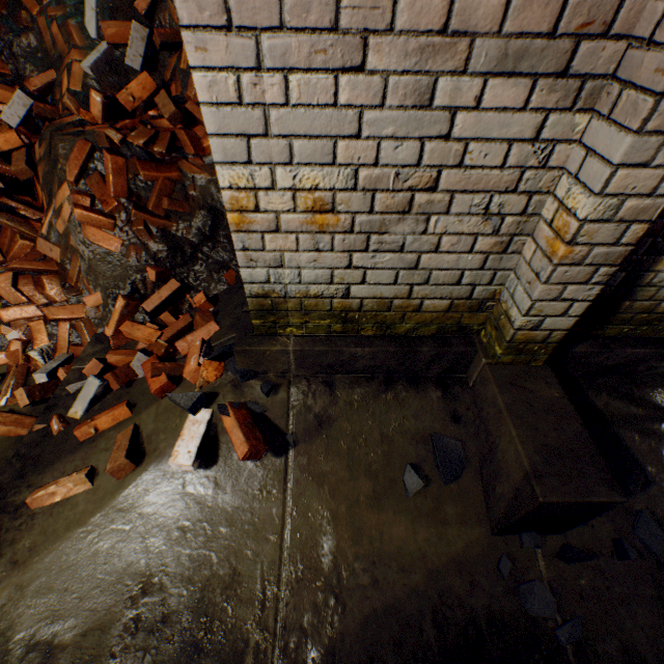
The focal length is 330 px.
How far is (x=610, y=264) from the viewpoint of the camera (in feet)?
4.26

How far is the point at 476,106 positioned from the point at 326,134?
1.65 ft

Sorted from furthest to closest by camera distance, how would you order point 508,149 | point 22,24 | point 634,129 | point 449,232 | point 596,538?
point 22,24 → point 596,538 → point 449,232 → point 508,149 → point 634,129

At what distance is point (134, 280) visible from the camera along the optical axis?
2568 millimetres

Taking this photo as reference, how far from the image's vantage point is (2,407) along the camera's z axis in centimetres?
234

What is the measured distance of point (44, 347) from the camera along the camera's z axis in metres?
2.58

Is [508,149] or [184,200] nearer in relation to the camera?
[508,149]

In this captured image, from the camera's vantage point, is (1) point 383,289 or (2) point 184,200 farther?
(2) point 184,200

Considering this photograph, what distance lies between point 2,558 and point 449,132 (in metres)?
2.74

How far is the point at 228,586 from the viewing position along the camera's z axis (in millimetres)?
1552

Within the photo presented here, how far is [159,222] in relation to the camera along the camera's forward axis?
2.60 m

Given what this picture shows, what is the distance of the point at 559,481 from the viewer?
135 centimetres

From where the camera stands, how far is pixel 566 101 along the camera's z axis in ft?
3.57

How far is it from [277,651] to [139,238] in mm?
2693

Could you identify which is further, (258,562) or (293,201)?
(258,562)

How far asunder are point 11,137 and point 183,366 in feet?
8.49

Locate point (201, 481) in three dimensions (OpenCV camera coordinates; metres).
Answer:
(-0.70, 0.80, 1.78)

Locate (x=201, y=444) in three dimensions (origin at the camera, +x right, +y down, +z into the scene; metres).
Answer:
(-0.69, 0.60, 1.76)

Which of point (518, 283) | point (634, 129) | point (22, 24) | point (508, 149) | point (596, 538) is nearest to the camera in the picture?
point (634, 129)

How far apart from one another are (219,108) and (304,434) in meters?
1.54

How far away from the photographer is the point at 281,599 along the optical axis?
1525 mm

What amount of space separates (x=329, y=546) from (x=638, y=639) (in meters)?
1.40

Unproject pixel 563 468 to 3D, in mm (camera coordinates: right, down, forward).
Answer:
(971, 571, 1391)
